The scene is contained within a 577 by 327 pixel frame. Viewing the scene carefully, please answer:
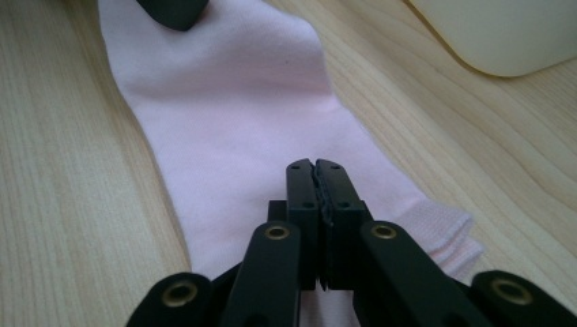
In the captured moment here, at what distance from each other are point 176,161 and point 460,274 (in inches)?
4.23

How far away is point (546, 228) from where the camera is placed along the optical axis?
116mm

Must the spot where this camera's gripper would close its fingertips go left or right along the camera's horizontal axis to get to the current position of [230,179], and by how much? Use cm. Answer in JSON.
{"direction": "left", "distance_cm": 2.9}

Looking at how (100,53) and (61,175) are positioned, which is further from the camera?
(100,53)

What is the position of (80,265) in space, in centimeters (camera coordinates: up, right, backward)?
(-3.5, -7.2, -10.2)

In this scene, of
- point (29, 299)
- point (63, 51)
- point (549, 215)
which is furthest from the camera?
point (63, 51)

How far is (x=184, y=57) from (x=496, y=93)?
5.77 inches

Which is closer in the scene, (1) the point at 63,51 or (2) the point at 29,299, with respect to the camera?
(2) the point at 29,299

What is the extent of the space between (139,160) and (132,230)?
29mm

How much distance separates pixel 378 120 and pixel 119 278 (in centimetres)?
12.1

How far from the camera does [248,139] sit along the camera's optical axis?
0.110 meters

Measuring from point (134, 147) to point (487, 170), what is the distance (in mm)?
150

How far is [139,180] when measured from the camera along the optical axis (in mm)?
117

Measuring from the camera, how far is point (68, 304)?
9.6 cm

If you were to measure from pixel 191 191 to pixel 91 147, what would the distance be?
0.052m

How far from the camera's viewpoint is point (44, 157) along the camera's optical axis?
0.391 ft

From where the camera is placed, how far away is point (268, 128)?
0.113 meters

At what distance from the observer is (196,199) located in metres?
0.102

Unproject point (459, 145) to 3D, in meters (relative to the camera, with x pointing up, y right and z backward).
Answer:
(0.008, 0.076, -0.131)

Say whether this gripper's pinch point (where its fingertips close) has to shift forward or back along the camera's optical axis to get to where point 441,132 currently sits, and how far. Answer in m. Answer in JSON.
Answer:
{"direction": "forward", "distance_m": 0.021}

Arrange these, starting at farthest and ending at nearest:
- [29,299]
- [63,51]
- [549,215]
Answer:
[63,51], [549,215], [29,299]

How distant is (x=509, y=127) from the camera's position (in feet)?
0.448

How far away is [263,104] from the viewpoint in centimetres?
11.4

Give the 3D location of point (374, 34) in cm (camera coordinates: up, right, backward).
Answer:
(7.0, 4.7, -16.0)

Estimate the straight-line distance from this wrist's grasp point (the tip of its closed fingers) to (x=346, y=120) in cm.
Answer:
2.9

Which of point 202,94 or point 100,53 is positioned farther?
point 100,53

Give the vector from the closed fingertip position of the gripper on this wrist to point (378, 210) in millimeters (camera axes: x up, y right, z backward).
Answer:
(-9, 22, 13)
